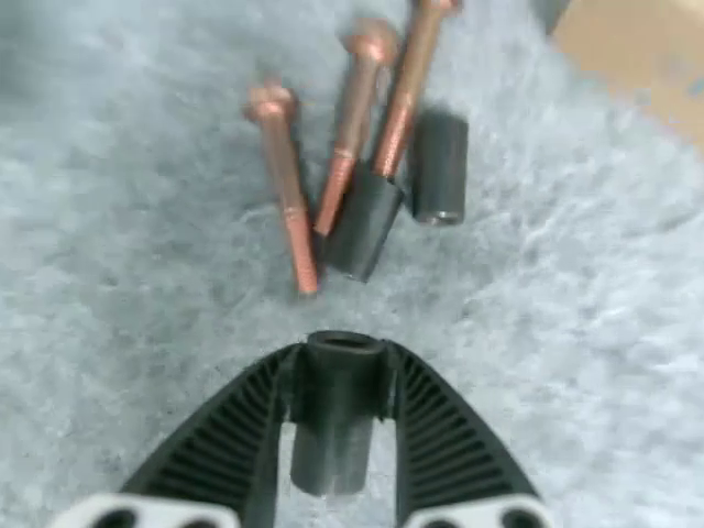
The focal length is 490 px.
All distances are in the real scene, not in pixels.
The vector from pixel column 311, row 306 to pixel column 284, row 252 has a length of 2.2cm.
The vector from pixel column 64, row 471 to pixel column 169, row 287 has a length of 7.7cm.
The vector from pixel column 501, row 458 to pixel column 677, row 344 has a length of 11.5cm.
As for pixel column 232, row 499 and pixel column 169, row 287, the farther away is pixel column 169, row 287.
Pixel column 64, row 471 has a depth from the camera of 18.2cm.
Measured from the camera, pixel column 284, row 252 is 18.2cm away.
